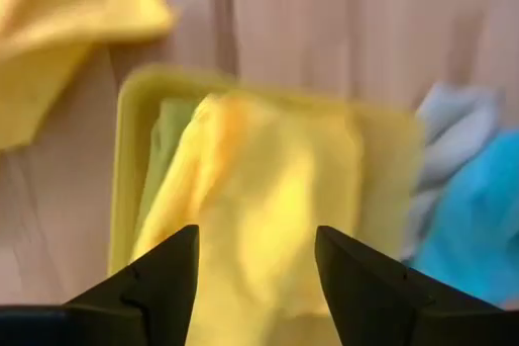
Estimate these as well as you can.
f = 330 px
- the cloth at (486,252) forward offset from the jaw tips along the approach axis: 0.123 meters
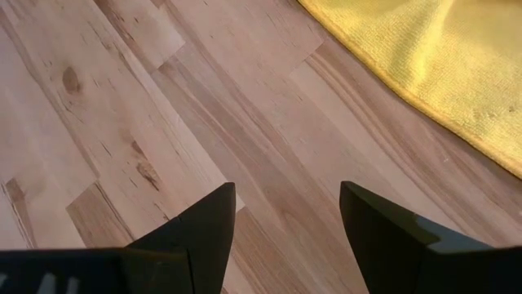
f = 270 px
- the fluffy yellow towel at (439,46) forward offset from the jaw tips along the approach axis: 0.103 meters
